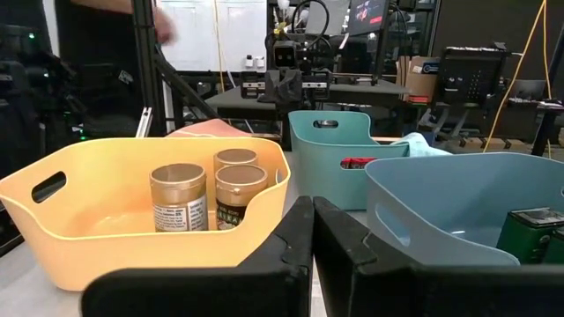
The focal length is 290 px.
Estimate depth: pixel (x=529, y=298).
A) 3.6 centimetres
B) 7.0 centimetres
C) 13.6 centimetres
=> A)
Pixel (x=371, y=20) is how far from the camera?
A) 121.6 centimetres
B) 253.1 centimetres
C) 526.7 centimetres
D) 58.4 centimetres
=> A)
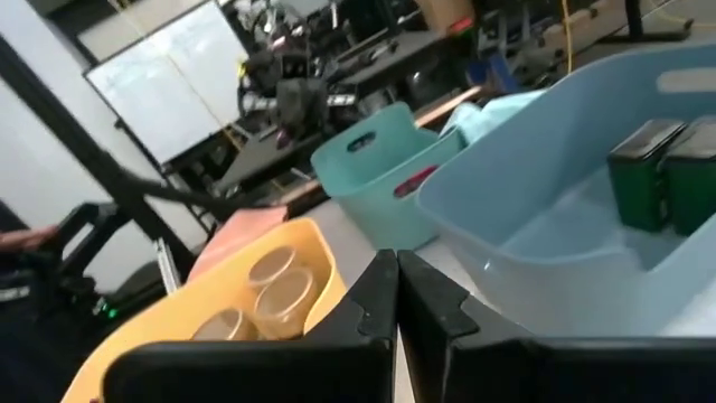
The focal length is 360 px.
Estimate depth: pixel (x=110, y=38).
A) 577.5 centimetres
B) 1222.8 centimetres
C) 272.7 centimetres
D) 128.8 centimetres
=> C)
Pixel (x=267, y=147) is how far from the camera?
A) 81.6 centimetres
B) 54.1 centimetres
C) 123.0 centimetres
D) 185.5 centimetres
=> C)
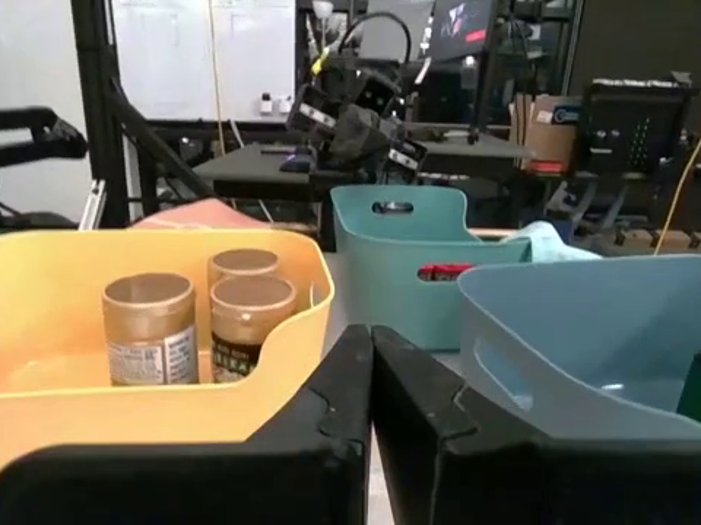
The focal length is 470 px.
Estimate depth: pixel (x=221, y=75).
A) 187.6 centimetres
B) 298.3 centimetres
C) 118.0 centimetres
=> B)
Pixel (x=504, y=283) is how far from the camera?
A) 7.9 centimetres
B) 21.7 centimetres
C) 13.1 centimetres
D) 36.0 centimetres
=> D)
